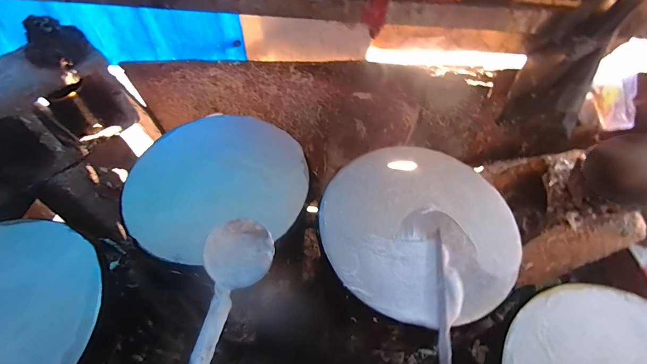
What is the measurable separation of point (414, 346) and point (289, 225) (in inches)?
24.15

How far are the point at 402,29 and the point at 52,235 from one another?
84.4cm

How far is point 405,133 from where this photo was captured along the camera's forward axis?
3.338ft

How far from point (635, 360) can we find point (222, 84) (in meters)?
1.037

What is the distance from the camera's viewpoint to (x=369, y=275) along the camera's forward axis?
59.9 cm

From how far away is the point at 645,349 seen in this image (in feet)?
1.747

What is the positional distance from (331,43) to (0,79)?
0.711 meters

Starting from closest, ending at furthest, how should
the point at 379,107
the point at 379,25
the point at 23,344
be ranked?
1. the point at 23,344
2. the point at 379,25
3. the point at 379,107

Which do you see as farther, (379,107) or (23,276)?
(379,107)

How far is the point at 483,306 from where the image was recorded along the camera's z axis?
22.56 inches

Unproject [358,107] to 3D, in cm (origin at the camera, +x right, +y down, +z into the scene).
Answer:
(10.1, -21.6, 97.4)

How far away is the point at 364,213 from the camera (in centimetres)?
66.3

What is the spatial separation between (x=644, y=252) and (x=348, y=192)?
2.325 feet

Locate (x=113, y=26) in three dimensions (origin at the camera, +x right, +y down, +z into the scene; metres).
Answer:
(-0.530, -0.392, 0.839)

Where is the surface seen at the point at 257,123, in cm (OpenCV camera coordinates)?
(-15.5, -13.7, 78.8)

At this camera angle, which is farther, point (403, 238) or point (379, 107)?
point (379, 107)

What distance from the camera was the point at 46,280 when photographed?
0.556 m

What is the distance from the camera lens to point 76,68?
2.282 ft

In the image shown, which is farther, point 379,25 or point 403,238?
point 379,25

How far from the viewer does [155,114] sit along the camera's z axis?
109.2cm

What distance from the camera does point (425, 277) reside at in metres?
0.587

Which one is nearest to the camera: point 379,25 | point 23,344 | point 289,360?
point 23,344

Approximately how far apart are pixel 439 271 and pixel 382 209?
6.11 inches
